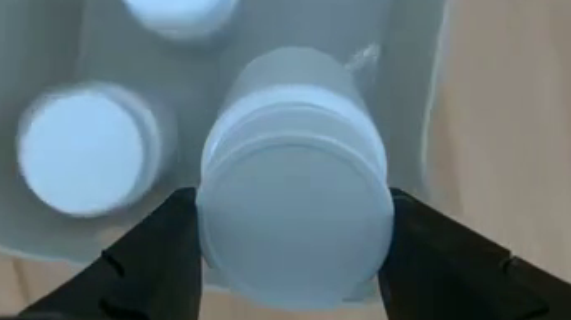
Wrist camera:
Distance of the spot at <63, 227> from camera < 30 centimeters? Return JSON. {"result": true}
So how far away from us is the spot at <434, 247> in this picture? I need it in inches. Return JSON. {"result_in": 3.1}
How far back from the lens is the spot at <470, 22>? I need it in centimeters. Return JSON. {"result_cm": 22.1}
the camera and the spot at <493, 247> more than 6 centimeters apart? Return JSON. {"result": true}
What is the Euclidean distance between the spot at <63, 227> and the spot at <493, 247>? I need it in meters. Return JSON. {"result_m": 0.119}
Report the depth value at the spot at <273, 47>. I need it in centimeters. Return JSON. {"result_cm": 21.5}
